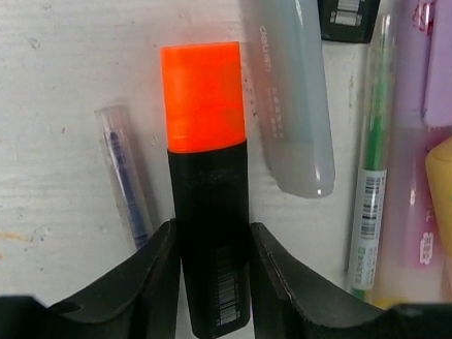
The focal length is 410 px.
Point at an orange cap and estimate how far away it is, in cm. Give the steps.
Location: (201, 73)
Edges: (199, 44), (207, 149)
Size in pixels = √((207 - 199)² + (149 - 44)²) = 105 px
Physical size ≈ 3.1 cm
Distance = focal length × physical size / size in pixels = 410 × 3.1 / 105 = 12.1 cm
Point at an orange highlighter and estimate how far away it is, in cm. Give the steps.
Location: (207, 159)
Edges: (173, 194), (247, 188)
Size in pixels = √((247 - 173)² + (194 - 188)²) = 74 px
Physical size ≈ 2.4 cm
Distance = focal length × physical size / size in pixels = 410 × 2.4 / 74 = 13.3 cm
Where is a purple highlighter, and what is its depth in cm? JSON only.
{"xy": [438, 14], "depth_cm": 12.4}
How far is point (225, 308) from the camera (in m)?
0.143
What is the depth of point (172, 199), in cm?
14.6
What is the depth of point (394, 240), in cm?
15.1
